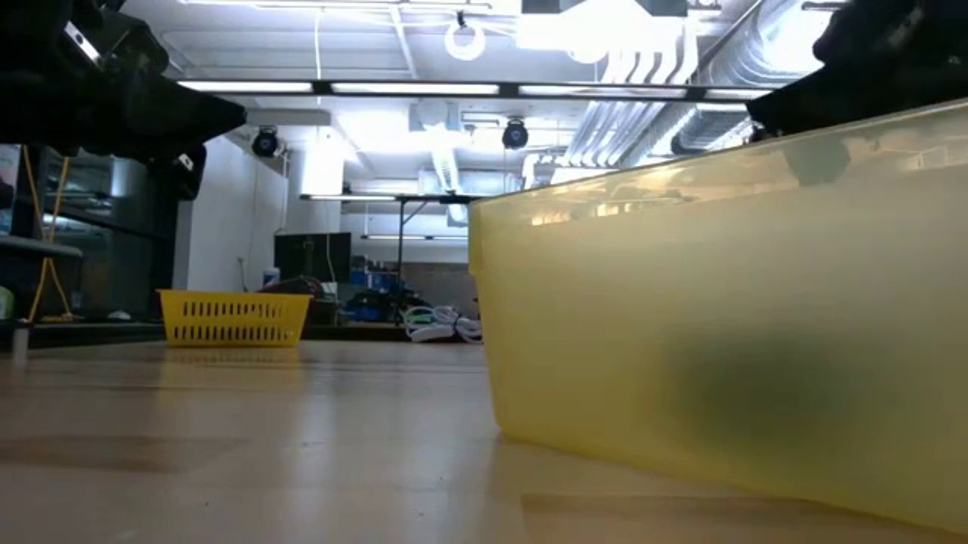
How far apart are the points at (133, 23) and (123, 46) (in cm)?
2.0
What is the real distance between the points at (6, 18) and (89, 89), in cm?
10.7
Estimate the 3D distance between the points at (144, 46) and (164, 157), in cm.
9.8
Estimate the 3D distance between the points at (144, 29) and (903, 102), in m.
0.596
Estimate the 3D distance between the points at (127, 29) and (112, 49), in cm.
2.1
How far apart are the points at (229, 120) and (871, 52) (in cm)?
49.4
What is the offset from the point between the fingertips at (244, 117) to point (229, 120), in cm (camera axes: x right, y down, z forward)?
-0.7, 0.5, -0.9
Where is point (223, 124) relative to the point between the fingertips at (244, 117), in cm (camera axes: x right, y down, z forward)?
-1.3, 0.8, -0.7
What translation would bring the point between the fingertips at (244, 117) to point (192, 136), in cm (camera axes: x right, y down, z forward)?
-3.8, 1.7, -0.6
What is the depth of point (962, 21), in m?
0.307
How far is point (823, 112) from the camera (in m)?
0.385
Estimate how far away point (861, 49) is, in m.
0.409
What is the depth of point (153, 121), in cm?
36.2
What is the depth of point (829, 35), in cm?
43.0
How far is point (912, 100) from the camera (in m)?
0.369
